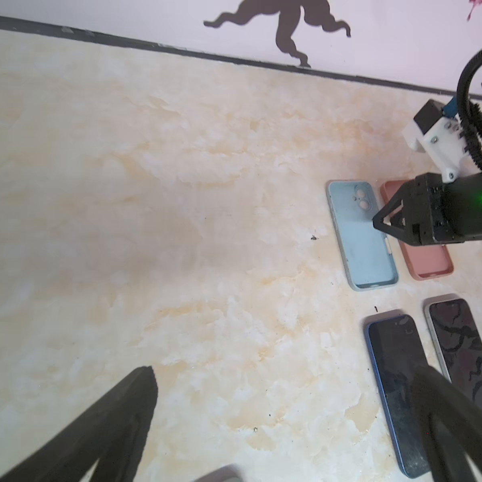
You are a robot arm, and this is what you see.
Horizontal alignment with the light blue case at (361,237) requires moving which way, left or right?
Options: right | left
right
What advance is still needed to bring the fingertips level with the pink case at (427,258)?
Options: 27.4 cm | 132.6 cm | 60.3 cm
27.4 cm
i need the depth for the light blue case at (361,237)
Options: 157.0 cm | 77.0 cm | 37.8 cm
37.8 cm
In which lateral direction, left or right, does the pink case at (427,258) sit relative to the gripper?
Options: right | left
right
